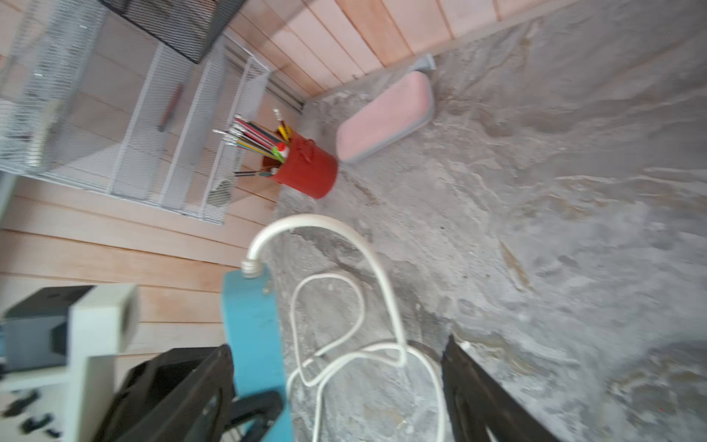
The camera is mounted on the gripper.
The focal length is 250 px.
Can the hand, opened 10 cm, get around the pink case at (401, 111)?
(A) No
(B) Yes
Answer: (B)
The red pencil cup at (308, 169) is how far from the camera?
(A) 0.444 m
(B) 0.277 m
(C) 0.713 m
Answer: (A)
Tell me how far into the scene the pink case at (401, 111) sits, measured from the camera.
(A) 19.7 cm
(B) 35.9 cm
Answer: (B)
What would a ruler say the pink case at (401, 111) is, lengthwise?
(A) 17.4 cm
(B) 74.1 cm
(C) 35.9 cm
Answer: (A)
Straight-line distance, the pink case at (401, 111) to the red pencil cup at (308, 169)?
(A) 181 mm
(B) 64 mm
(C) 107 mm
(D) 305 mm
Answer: (A)
